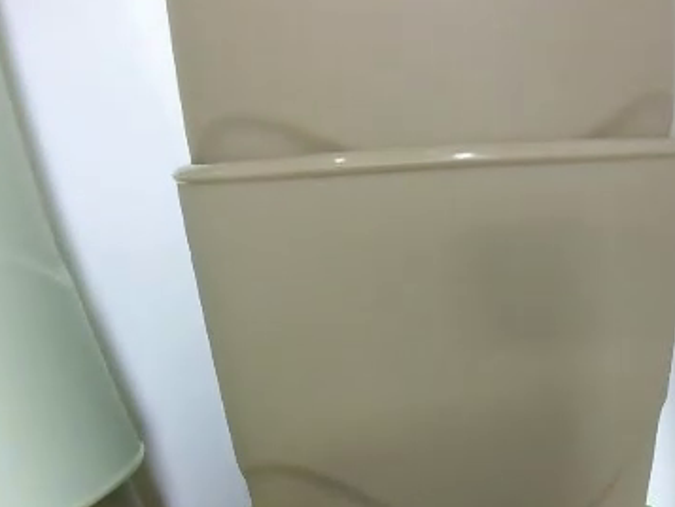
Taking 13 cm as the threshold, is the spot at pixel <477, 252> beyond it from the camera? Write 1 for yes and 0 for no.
0
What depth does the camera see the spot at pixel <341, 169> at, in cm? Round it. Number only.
7
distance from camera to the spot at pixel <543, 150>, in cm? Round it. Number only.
6
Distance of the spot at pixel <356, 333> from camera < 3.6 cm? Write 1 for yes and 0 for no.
0
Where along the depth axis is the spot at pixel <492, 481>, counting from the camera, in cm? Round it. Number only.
7
